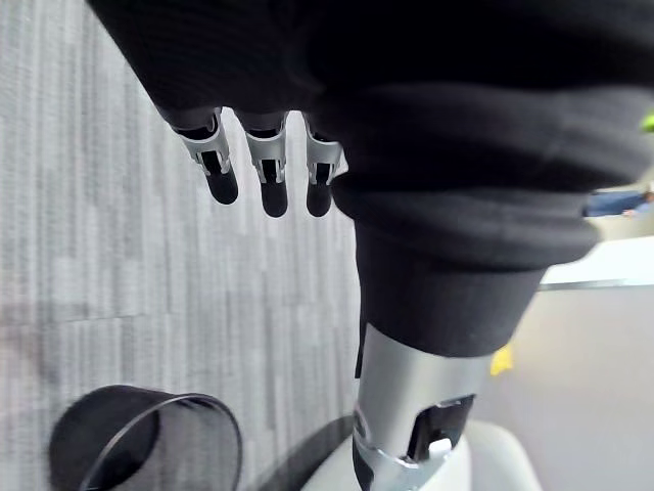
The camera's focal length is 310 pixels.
(1) Need depth of the spot at pixel (223, 271) from the camera.
[a] 2.127 m
[b] 1.466 m
[c] 1.011 m
[d] 0.697 m
Solution: [d] 0.697 m
(2) Please report the distance between the lens and the spot at pixel (143, 267).
[a] 0.308 m
[b] 0.569 m
Solution: [b] 0.569 m
(3) How far from the camera would you say the spot at pixel (433, 349) is?
[a] 0.068 m
[b] 0.212 m
[c] 0.120 m
[d] 0.039 m
Solution: [a] 0.068 m
(4) Could you estimate how far the spot at pixel (12, 415) is from the camera?
[a] 0.296 m
[b] 0.419 m
[c] 0.208 m
Solution: [b] 0.419 m
